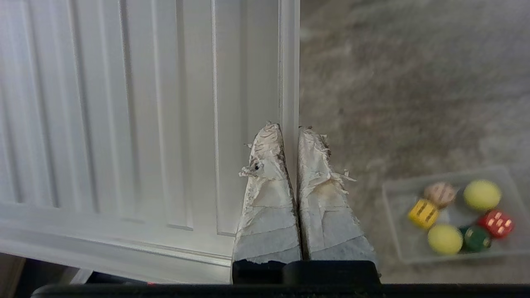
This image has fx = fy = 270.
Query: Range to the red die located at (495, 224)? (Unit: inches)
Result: The depth is 23.1 inches.
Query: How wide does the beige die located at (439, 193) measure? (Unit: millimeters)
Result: 64 millimeters, roughly.
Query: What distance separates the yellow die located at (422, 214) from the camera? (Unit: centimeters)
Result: About 61.8 centimeters.
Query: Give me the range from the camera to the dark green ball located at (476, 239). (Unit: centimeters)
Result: About 58.4 centimeters from the camera.
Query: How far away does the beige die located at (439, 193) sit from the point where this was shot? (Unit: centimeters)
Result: Estimated at 62.6 centimeters.
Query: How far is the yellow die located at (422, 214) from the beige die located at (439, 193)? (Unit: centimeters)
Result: That's roughly 6.5 centimeters.
